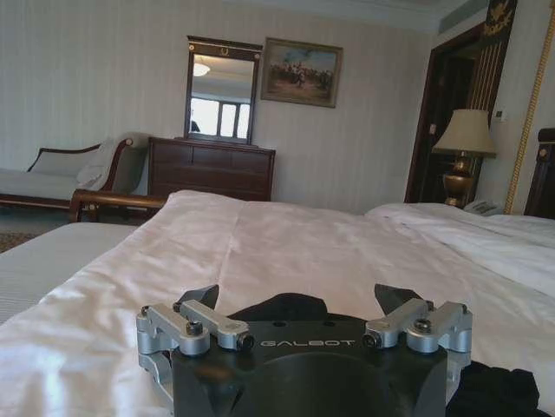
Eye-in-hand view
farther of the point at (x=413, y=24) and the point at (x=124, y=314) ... The point at (x=413, y=24)
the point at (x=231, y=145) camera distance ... 10.3 feet
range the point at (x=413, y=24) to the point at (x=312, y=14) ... 3.5 feet
